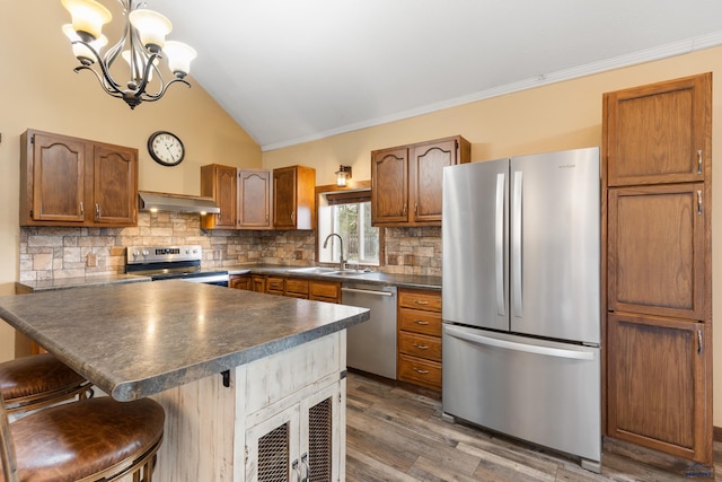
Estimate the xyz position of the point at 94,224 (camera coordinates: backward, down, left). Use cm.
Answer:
(-322, -16, 257)

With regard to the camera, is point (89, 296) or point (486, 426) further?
point (486, 426)

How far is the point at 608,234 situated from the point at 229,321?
91.6 inches

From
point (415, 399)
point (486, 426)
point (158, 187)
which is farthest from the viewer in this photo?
point (158, 187)

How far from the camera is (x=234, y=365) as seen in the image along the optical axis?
963 mm

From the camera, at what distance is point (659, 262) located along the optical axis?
6.71ft

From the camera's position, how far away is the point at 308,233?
4703 millimetres

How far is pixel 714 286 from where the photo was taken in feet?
7.63

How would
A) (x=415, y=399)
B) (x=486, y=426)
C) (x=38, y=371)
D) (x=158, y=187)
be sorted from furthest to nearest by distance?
(x=158, y=187), (x=415, y=399), (x=486, y=426), (x=38, y=371)

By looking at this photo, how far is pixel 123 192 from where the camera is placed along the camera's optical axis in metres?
3.42

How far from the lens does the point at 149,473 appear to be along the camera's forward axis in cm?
120

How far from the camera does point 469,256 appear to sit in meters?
2.43

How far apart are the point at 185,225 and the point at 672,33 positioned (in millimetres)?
5048

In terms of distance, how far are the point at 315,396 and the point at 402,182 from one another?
2429 mm

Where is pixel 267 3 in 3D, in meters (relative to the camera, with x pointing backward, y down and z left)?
(-3.09, -2.18, 0.86)

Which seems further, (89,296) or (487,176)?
(487,176)

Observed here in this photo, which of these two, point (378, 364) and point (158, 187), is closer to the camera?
point (378, 364)

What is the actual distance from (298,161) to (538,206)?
3.47 m

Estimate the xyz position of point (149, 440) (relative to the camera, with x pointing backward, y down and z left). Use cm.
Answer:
(-109, 65, 69)

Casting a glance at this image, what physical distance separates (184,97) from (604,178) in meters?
4.58

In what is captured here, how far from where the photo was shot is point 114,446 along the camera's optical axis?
40.5 inches

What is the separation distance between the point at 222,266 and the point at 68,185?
6.45 ft

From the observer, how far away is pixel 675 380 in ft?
6.58
